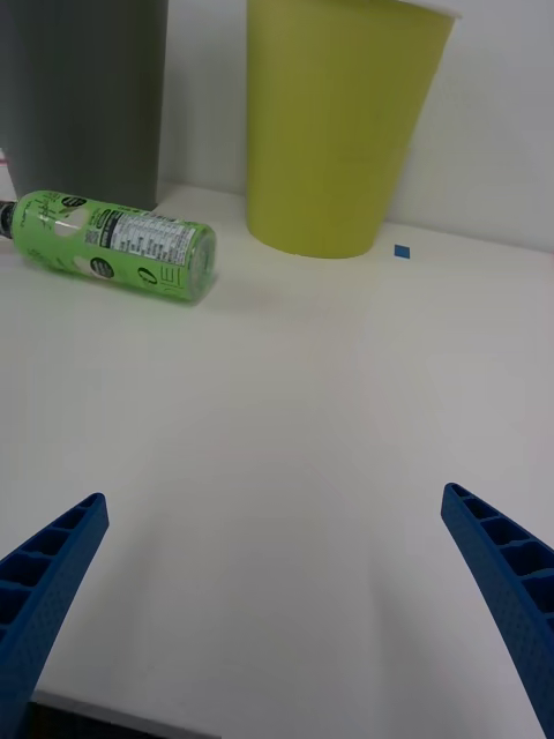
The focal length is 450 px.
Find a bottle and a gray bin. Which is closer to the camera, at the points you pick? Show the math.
Bottle: at (170, 258), depth ~ 35.0 cm
Gray bin: at (74, 96), depth ~ 41.1 cm
Comparison: 35.0 < 41.1
Answer: bottle
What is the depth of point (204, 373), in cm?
31.5
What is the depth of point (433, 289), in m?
0.473
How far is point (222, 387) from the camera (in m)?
0.306
